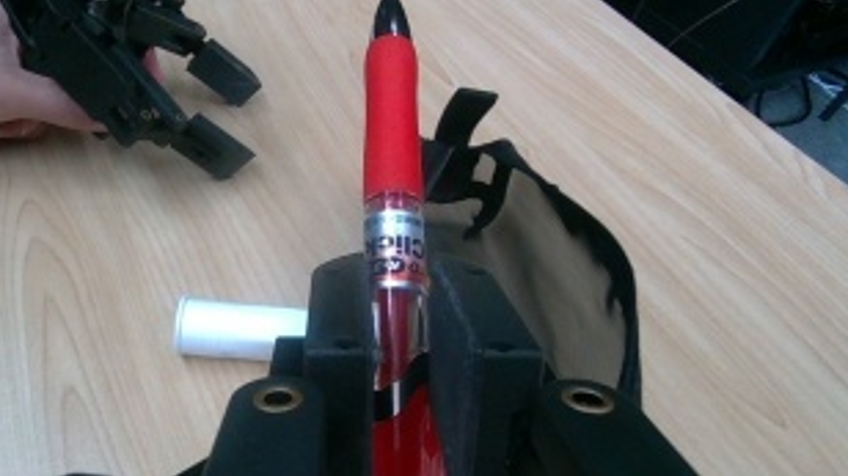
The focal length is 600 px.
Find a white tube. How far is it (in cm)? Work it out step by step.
Location: (238, 328)
Endpoints: (237, 360), (241, 305)
Span in pixels = √((241 − 237)² + (360 − 305)²) = 55 px
Actual span ≈ 2.4 cm
Depth = focal length × actual span / span in pixels = 600 × 2.4 / 55 = 26.2 cm
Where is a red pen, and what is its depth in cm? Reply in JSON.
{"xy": [389, 158], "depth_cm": 14.8}
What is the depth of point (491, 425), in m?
0.08
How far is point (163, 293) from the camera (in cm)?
28.5
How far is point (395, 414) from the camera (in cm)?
10.3
